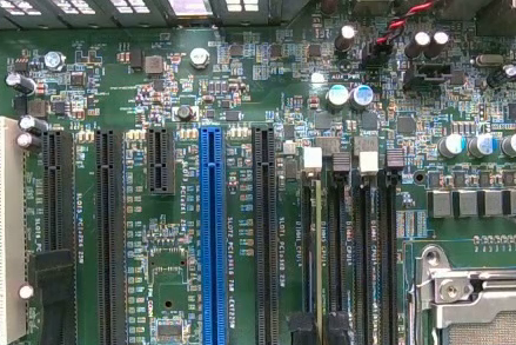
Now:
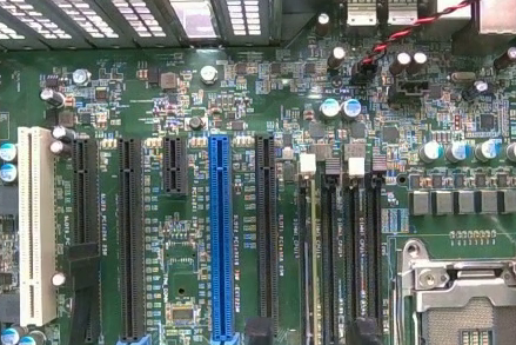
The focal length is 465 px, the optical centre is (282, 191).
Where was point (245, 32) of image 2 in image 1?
[240, 7]
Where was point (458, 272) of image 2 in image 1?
[484, 283]
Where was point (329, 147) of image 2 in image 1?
[337, 140]
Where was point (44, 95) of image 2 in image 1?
[9, 81]
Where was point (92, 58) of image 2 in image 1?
[67, 39]
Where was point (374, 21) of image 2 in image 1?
out of view
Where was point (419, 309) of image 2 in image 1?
[439, 324]
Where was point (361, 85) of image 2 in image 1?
[373, 70]
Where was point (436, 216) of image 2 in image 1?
[458, 218]
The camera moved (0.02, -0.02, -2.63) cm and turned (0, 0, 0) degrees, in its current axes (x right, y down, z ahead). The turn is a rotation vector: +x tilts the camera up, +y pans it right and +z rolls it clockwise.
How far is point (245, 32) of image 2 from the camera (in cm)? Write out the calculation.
In image 1: (240, 7)
Lens distortion: small
With the camera's turn undone = (240, 7) rotated by (0, 0, 0) degrees = (240, 7)
Parallax in y = 7 - 32 = -25 px
Pixels from centre = 7 - 191 = -184 px
Depth = (focal length * move down - pixels from centre * move ahead) / parallax = (465 * (-0.02) - (-184) * (-2.63)) / (-25) = (-9.3 - 483.92) / (-25) = -493.22 / (-25) = 19.7 cm
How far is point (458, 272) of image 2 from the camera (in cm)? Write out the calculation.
In image 1: (484, 283)
Lens distortion: small
With the camera's turn undone = (484, 283) rotated by (0, 0, 0) degrees = (484, 283)
Parallax in x = 484 - 458 = 26 px
Pixels from centre = 484 - 282 = 202 px
Depth = (focal length * move right - pixels from centre * move ahead) / parallax = (465 * 0.02 - 202 * (-2.63)) / 26 = (9.3 - (-531.26)) / 26 = 540.56 / 26 = 20.8 cm
